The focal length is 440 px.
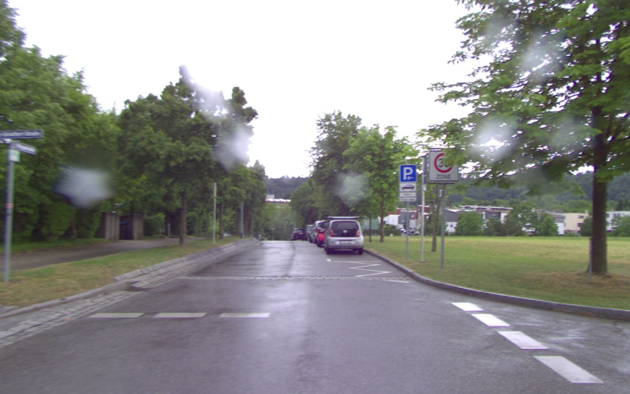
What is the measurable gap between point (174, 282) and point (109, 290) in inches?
57.6

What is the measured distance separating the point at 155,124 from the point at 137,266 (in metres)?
6.69

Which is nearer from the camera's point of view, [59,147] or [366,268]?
[366,268]

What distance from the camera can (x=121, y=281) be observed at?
9.03 meters

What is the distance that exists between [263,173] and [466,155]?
28.4 meters

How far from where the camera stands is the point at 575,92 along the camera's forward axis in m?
7.45

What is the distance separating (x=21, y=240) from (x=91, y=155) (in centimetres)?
444

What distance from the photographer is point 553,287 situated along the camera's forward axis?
836cm

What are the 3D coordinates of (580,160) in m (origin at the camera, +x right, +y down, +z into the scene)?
(6.23, -0.81, 10.43)

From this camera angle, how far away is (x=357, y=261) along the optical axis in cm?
1487

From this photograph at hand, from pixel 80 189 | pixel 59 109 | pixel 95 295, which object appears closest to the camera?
pixel 95 295

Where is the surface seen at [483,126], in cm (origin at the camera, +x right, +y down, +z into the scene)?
(298, -119, 788)

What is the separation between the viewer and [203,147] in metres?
14.8

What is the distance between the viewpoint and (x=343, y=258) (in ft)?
51.8

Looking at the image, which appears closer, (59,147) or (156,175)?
(156,175)

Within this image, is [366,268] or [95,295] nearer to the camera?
[95,295]

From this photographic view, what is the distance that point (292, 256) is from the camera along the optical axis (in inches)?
664

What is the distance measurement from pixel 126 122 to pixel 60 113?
3.41 m

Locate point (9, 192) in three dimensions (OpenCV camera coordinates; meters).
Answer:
(-10.95, -0.15, 15.50)

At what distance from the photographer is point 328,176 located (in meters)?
37.4

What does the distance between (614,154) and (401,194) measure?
6.88 meters

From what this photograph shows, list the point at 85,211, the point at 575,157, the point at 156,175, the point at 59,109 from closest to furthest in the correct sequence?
the point at 575,157 < the point at 156,175 < the point at 59,109 < the point at 85,211

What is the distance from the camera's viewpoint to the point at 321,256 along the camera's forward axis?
1669cm
